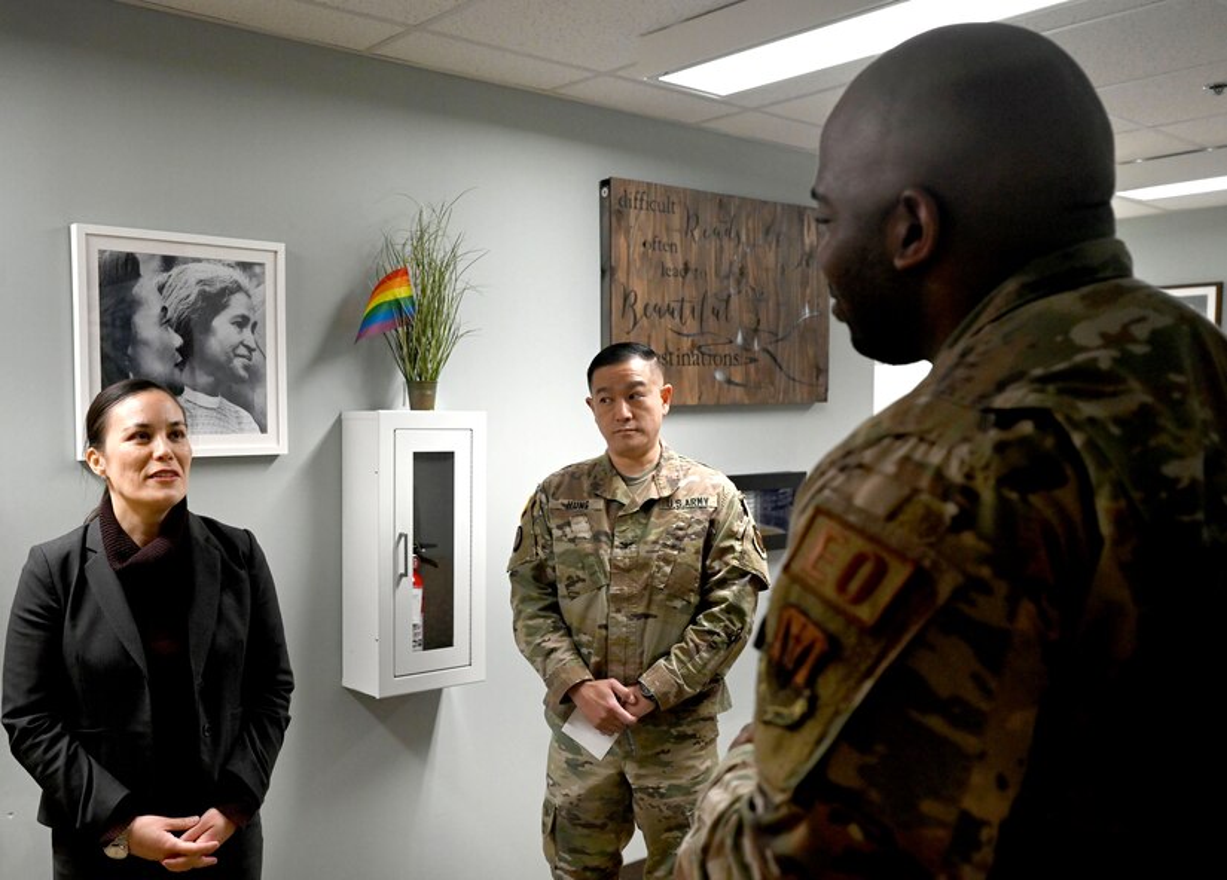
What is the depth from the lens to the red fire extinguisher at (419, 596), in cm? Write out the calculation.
Opposite edges: (424, 544), (424, 649)
Physical size parallel to the image plane ≈ 29.2 cm
Size in pixels = 649 − 544 = 105 px
Focal length ≈ 1000 px
Distance from the camera = focal length × physical size ÷ size in pixels = 1000 × 29.2 ÷ 105 = 278.1 cm
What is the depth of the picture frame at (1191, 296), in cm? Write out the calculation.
Opposite edges: (1162, 290), (1223, 290)
Physical size parallel to the image plane ≈ 32.0 cm
Size in pixels = 1223 − 1162 = 61 px
Distance from the camera = focal length × physical size ÷ size in pixels = 1000 × 32.0 ÷ 61 = 524.6 cm
